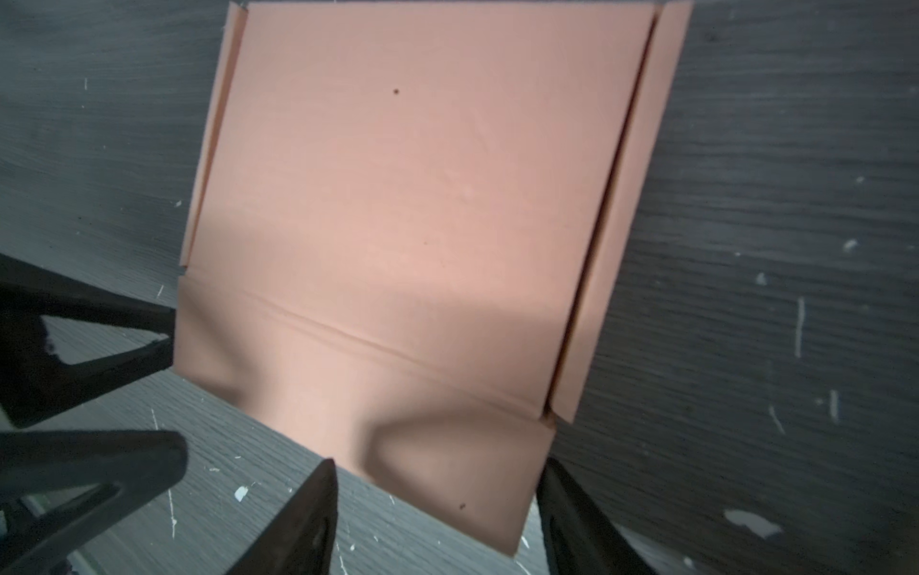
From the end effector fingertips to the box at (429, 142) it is 9 cm.
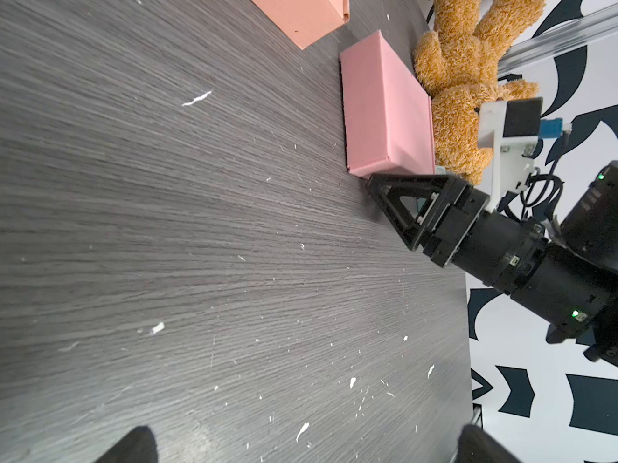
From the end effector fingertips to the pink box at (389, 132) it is 26 cm.
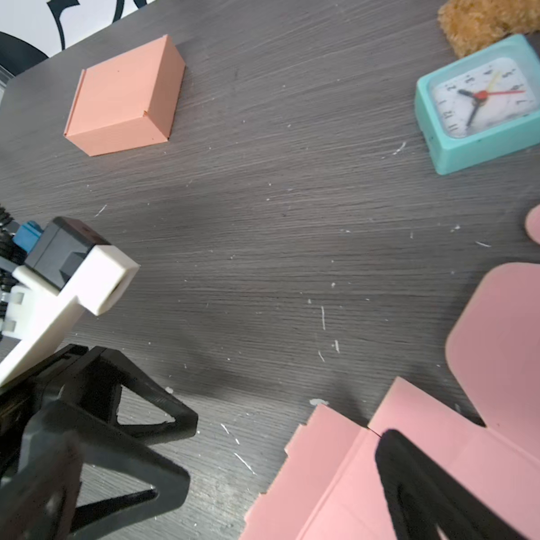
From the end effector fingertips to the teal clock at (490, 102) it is 23 cm.
